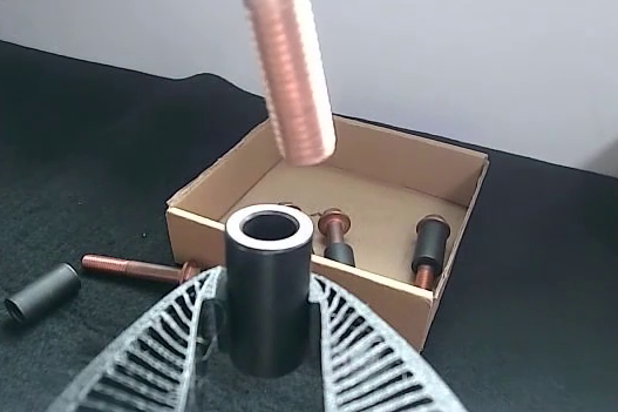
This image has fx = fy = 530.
### The upright black sleeve seen at 267,306 — how long is it?
Approx. 39 mm

### Which is nearer to us in this shot, the loose bolt or the cardboard box?
The loose bolt

### Please compare the upright black sleeve seen at 267,306 and the loose black sleeve seen at 41,292 and say which is nearer to the camera.
The upright black sleeve

